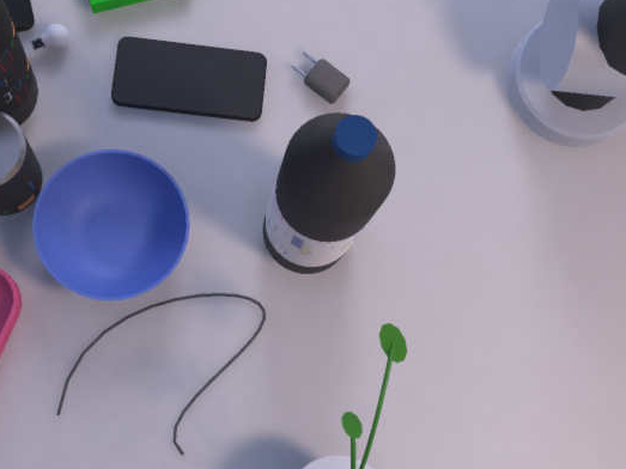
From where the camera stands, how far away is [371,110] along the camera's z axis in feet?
3.44

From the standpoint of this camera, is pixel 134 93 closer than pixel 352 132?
No

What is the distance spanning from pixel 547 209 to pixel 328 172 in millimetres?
383

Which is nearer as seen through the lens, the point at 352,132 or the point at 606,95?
the point at 352,132

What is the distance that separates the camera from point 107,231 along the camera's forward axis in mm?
985

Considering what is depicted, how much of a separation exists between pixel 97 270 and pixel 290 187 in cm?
28.3

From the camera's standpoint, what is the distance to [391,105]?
3.451ft

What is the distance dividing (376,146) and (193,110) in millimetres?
321

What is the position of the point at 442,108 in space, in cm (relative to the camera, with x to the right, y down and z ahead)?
(13.5, -13.2, 105.8)

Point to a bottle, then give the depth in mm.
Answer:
(327, 190), 754 mm

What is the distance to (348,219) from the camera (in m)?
0.78

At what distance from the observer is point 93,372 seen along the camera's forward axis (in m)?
0.96

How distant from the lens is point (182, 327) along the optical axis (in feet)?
3.21

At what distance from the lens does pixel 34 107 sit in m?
1.00

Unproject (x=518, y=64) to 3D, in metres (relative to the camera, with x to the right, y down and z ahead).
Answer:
(0.211, -0.175, 1.042)

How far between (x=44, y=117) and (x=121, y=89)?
8.1 cm

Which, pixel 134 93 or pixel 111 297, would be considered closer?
pixel 111 297

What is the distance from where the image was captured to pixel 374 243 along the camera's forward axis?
3.341 ft
